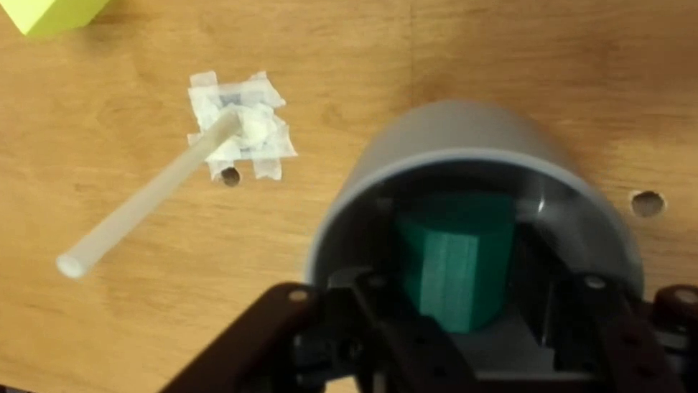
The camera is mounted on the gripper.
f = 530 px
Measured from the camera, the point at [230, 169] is 22.5 cm away.
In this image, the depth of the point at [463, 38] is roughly 17.6 cm.
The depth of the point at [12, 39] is 24.1 cm.
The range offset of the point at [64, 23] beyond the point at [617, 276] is 7.5 cm.
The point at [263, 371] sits 9.6 cm from the camera.
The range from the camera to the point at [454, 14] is 17.5 cm.
